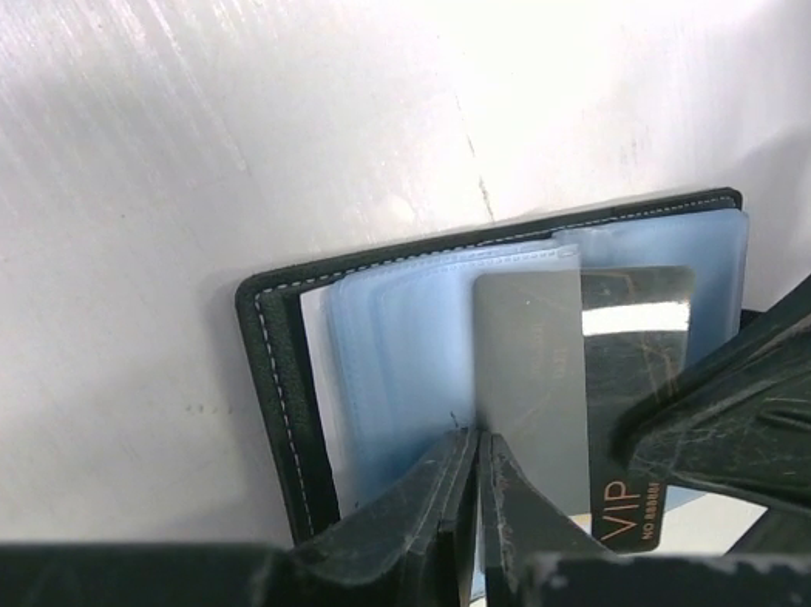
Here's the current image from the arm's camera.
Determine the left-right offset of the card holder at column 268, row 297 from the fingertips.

Close to 3.8 centimeters to the left.

